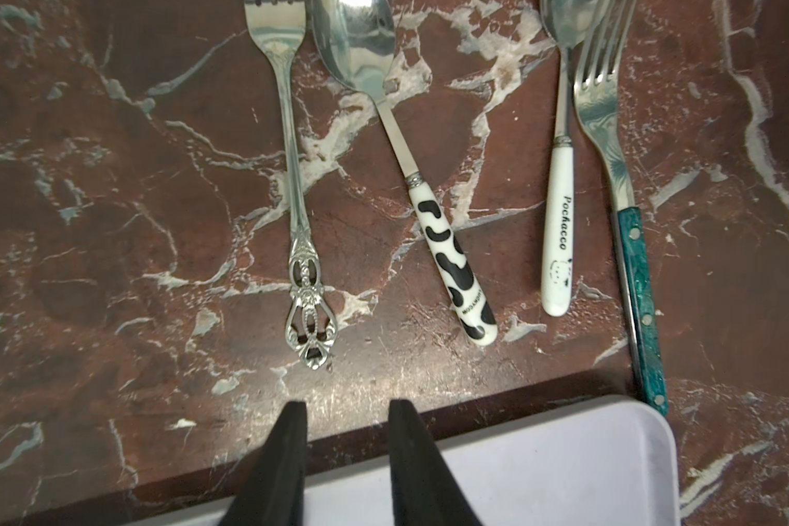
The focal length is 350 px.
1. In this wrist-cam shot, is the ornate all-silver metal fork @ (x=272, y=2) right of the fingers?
nope
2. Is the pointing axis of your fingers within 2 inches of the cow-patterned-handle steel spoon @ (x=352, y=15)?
nope
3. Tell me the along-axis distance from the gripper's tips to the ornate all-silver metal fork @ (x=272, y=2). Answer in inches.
4.7 inches
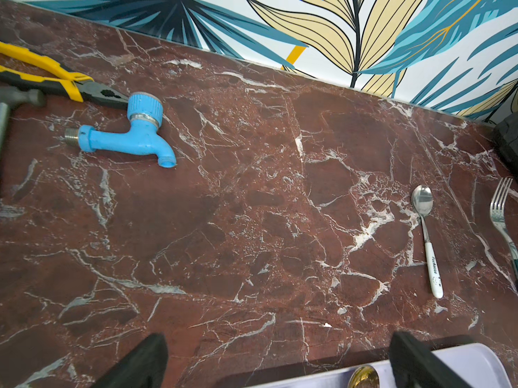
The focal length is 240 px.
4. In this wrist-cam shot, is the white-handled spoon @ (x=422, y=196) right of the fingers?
yep
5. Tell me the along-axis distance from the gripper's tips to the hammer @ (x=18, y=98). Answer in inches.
8.7 inches
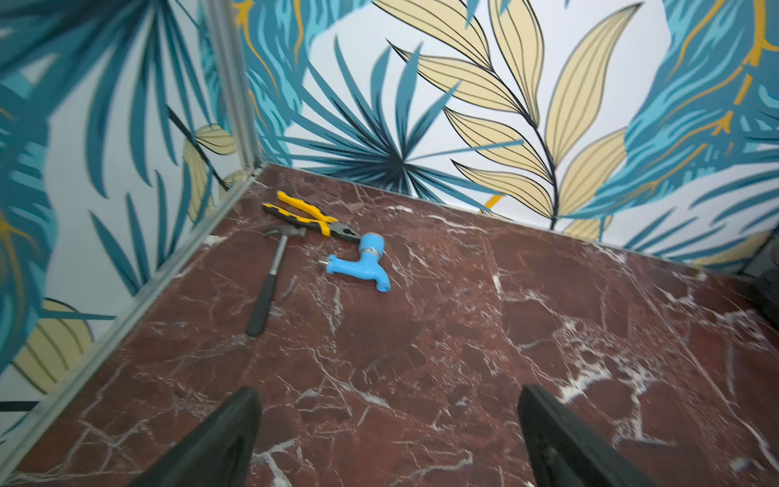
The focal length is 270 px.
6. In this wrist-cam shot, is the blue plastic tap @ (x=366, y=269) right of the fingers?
nope
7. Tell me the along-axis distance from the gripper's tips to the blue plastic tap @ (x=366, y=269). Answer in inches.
10.9 inches
